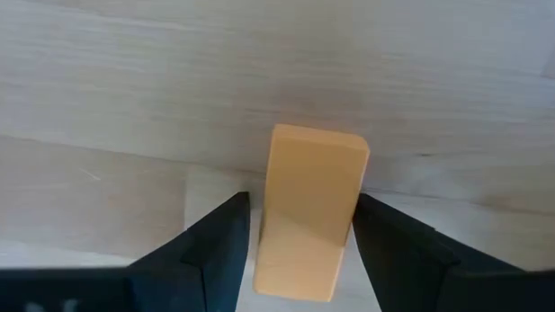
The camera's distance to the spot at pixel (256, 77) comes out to 9 cm.
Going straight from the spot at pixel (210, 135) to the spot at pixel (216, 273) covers 5 cm.
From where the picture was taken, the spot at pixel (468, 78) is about 9 cm away.
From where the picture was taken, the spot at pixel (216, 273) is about 6 cm away.
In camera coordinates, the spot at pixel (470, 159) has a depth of 10 cm.
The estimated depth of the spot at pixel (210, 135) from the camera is 10 cm.
